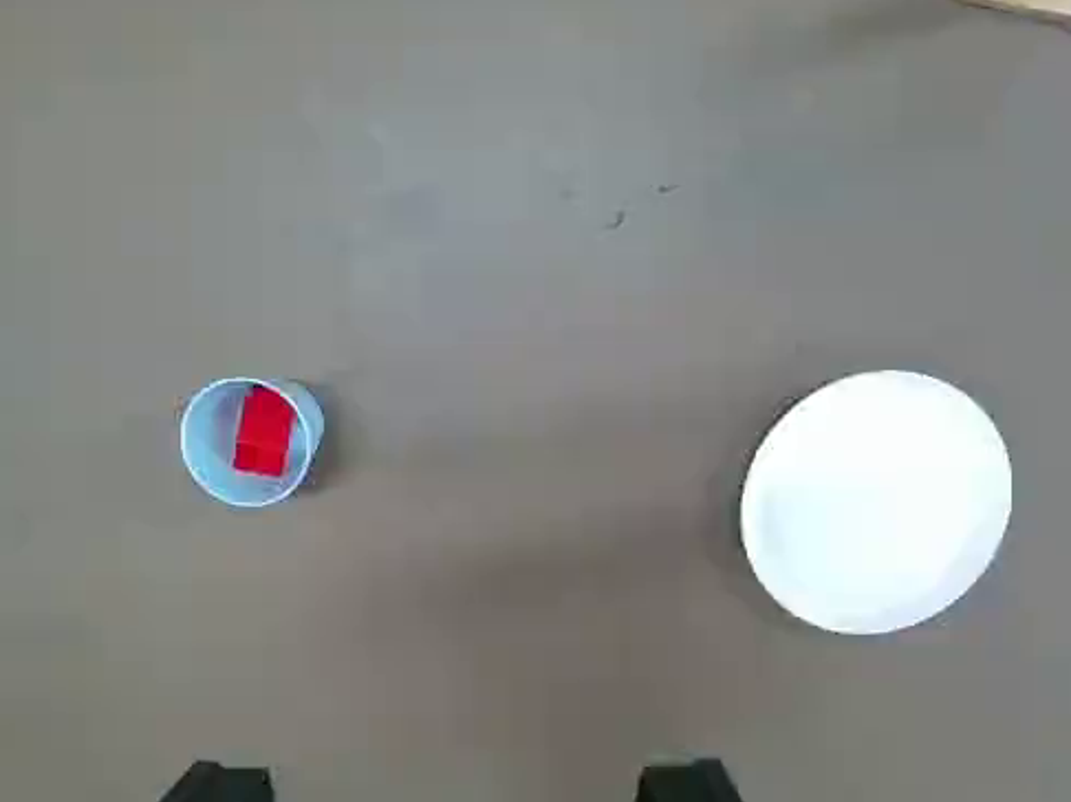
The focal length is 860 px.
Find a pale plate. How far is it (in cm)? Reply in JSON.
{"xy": [878, 503], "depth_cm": 58.5}
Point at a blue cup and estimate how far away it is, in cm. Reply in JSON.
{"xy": [210, 441], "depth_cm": 52.4}
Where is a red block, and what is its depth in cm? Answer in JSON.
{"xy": [263, 430], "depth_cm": 53.4}
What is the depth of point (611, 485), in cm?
59.0
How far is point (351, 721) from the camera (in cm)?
63.6
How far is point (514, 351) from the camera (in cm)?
56.7
